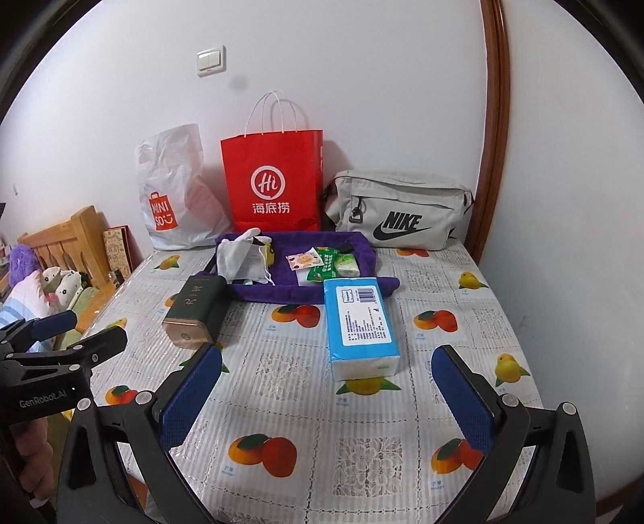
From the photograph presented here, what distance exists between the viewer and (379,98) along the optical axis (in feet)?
1.719

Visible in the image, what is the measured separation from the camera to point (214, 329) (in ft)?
1.190

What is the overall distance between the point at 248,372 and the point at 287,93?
64.9 centimetres

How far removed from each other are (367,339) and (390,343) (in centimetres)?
3.1

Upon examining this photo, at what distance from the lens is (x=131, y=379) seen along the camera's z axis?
0.938ft

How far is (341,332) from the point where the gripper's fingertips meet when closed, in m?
0.196

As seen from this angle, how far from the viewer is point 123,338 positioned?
128 millimetres

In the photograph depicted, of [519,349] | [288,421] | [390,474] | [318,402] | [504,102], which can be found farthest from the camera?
[504,102]

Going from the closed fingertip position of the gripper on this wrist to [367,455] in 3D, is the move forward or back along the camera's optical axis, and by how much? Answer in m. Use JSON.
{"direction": "forward", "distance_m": 0.102}

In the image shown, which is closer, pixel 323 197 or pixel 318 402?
pixel 318 402

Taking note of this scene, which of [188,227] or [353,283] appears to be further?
[188,227]

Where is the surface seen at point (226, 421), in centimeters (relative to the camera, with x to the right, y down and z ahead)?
(-13.1, 19.0, 26.3)

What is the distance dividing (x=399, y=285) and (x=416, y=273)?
66 millimetres

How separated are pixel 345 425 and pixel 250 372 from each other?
0.508 ft

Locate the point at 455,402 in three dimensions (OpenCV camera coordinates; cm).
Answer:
(5.2, 5.1, 8.1)

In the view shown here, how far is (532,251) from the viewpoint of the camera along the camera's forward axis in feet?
1.498

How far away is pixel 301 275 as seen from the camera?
1.515ft

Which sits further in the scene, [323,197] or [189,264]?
[323,197]

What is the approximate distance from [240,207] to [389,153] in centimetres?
42.7

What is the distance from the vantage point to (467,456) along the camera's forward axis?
0.210m

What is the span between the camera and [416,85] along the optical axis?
0.490m

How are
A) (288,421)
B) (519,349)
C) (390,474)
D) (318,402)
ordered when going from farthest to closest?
(519,349)
(318,402)
(288,421)
(390,474)

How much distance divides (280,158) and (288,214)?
0.141 meters

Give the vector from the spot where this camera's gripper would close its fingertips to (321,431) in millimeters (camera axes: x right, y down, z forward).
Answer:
(-8, 155, 132)

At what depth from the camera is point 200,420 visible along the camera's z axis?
25.8 cm

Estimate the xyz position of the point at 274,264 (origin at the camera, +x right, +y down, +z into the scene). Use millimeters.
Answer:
(-116, -22, 540)

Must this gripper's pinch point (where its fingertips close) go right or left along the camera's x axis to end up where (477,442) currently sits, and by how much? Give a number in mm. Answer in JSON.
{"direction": "right", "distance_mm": 51}
